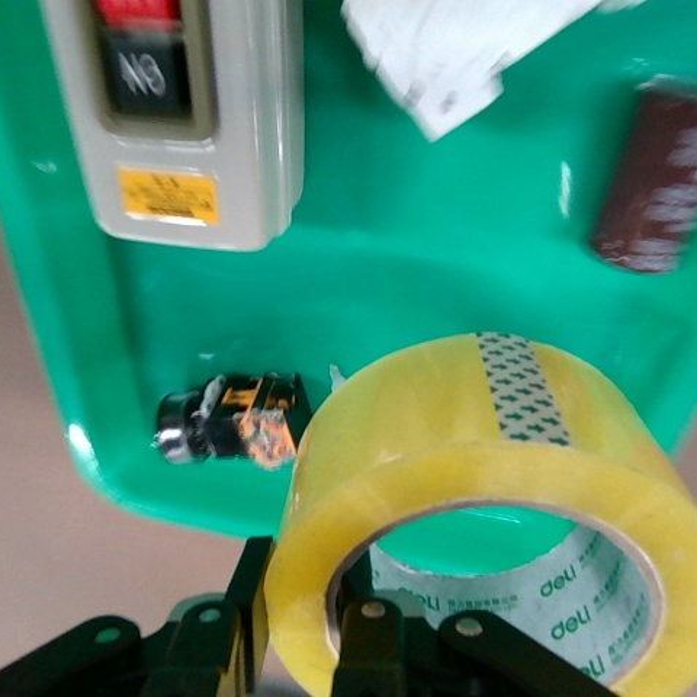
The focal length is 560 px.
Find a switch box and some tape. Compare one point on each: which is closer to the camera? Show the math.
Switch box: pixel (182, 90), depth ≈ 14.5 cm
Tape: pixel (475, 420), depth ≈ 11.5 cm
Depths: 11.5 < 14.5
Closer to the camera: tape
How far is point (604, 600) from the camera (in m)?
0.154
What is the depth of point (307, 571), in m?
0.128
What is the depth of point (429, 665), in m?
0.107
